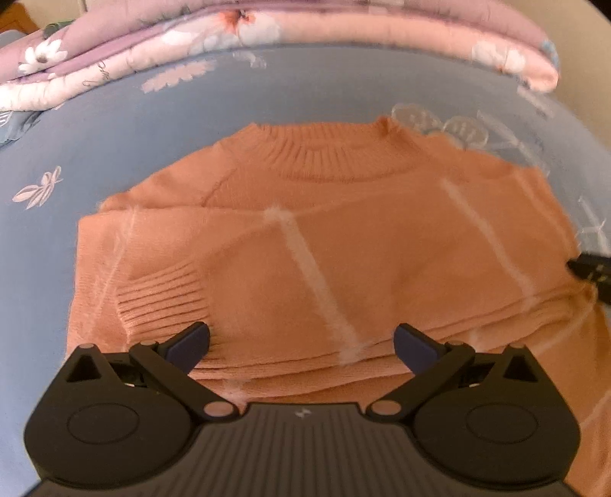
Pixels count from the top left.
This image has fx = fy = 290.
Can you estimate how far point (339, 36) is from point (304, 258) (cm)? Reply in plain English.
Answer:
Best guess: 54.4 centimeters.
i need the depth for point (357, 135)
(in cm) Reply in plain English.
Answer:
Around 26.9 centimeters.
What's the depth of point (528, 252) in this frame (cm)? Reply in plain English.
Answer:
Estimated at 17.7 centimeters.
